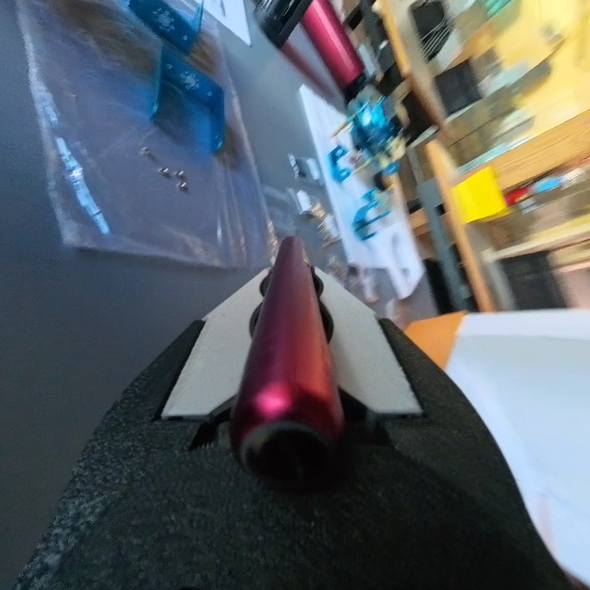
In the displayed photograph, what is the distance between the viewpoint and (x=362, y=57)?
0.519 m

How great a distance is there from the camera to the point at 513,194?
2026mm

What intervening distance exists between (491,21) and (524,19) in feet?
1.280

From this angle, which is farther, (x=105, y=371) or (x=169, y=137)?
(x=169, y=137)

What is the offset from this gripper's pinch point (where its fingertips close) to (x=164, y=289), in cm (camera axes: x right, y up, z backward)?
(-9.4, -1.1, -2.9)

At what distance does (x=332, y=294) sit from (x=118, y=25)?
30.1 centimetres

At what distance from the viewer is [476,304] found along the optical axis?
1.123 m

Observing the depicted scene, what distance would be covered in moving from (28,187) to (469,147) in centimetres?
467.0

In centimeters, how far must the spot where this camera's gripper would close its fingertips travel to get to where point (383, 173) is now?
45.0

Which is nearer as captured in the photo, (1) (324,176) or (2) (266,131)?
(2) (266,131)

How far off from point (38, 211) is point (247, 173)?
18.0cm

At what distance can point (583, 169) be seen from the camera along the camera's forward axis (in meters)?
2.509

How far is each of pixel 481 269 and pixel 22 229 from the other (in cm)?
131.3

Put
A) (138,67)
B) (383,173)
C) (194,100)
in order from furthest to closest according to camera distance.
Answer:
(383,173) > (194,100) > (138,67)

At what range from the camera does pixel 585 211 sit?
10.975ft

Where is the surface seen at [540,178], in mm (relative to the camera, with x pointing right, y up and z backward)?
(1890, 895, -1904)

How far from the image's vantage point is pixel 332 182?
388 mm

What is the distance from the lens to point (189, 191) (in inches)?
8.50

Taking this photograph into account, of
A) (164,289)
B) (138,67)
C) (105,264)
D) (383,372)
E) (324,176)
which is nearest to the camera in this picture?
(383,372)

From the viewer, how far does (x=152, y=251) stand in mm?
182

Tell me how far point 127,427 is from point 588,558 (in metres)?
0.581

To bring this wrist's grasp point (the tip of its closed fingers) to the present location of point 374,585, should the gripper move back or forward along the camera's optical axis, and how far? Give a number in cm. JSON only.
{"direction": "back", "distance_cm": 11.6}

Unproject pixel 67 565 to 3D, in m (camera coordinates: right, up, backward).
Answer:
(-0.035, -0.042, -0.038)

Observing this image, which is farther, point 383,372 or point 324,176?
point 324,176

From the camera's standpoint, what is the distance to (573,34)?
2.787 meters

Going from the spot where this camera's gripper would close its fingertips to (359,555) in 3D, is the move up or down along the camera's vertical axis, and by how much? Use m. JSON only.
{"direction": "down", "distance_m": 0.056}

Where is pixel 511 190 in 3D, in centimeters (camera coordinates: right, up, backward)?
(179.0, 85.9, -204.3)
